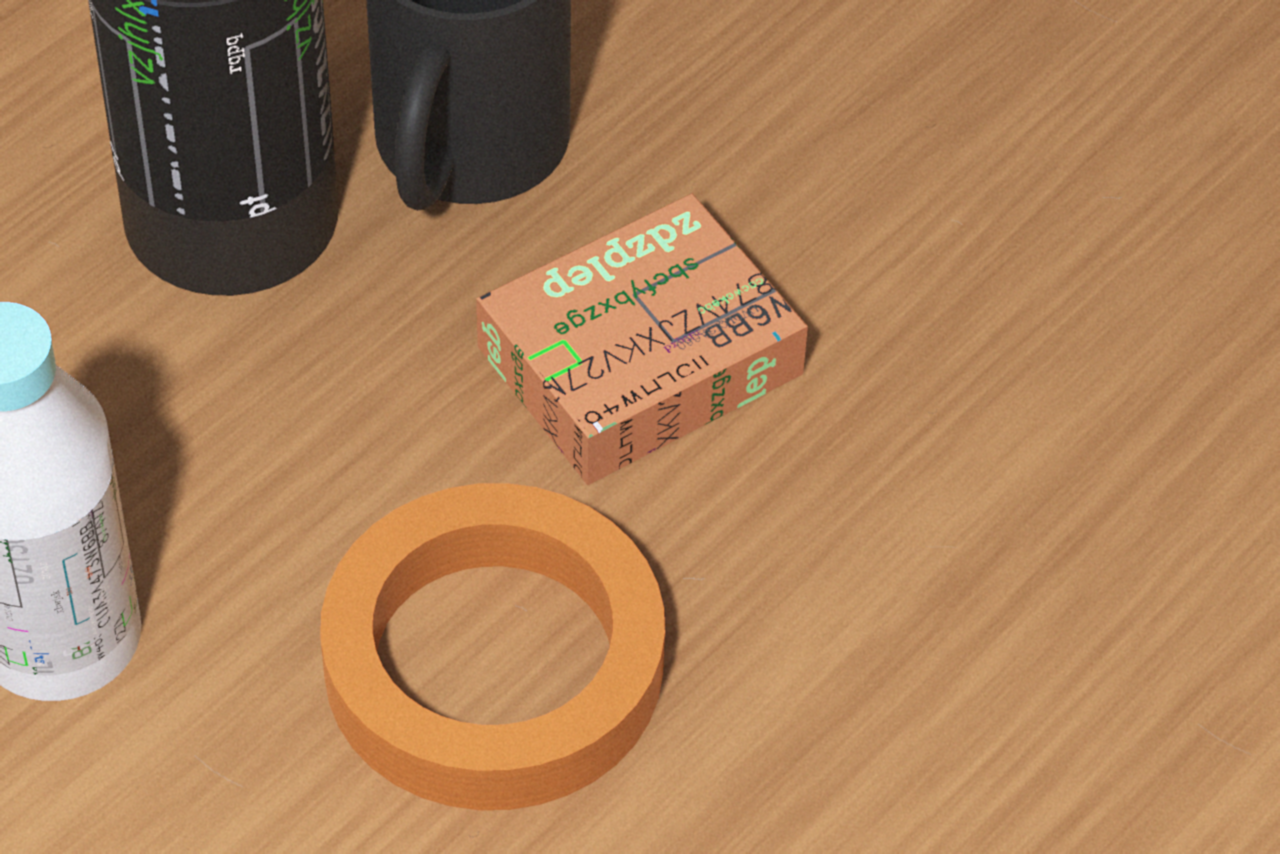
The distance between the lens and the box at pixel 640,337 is 114.5 cm.
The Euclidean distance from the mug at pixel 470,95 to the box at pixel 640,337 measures 10.5 cm.
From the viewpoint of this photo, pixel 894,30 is 127.0 cm away.
